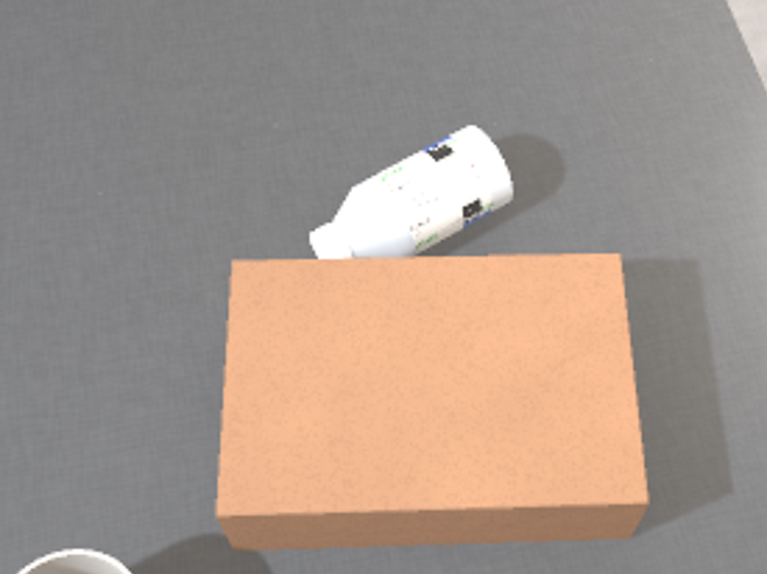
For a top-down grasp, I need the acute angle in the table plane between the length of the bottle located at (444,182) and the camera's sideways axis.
32°
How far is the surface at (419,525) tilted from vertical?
0°
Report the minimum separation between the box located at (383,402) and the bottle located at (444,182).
0.01 m
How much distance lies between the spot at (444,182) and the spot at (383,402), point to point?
0.15 m
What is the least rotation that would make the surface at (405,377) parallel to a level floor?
0°
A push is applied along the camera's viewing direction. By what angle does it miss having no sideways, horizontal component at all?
28°
